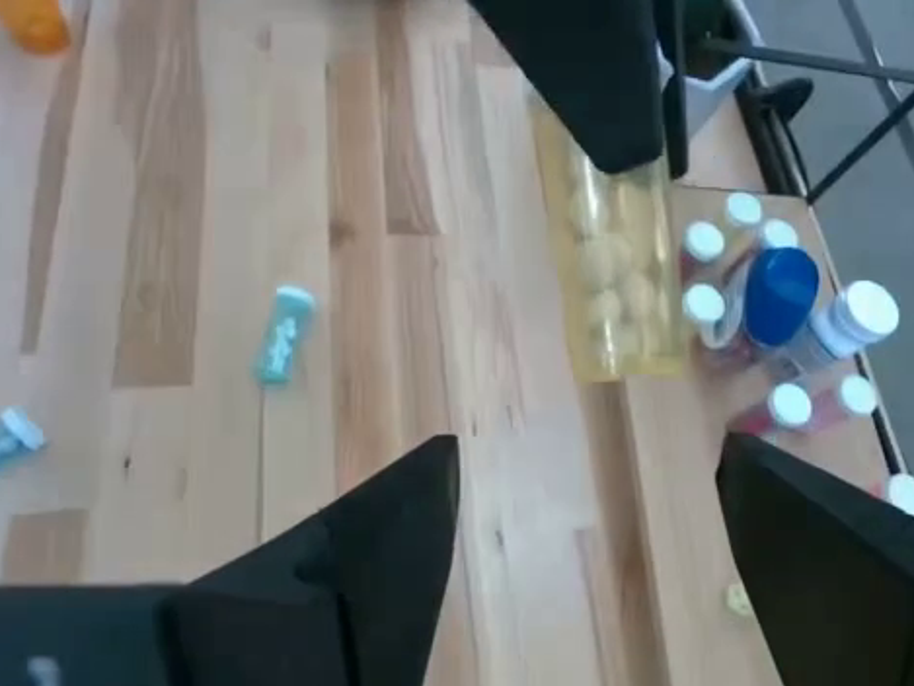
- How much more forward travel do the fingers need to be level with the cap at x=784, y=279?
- 0.284 m.
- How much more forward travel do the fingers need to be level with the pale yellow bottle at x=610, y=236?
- 0.013 m.
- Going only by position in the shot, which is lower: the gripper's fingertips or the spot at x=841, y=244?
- The gripper's fingertips.
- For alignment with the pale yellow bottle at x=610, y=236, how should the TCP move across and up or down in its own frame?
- Right: 0.002 m, up: 0.036 m.
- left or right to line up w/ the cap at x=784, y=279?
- Right.
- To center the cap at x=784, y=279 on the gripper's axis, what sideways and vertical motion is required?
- Right: 0.142 m, down: 0.038 m.
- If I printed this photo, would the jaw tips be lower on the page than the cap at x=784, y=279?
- Yes.
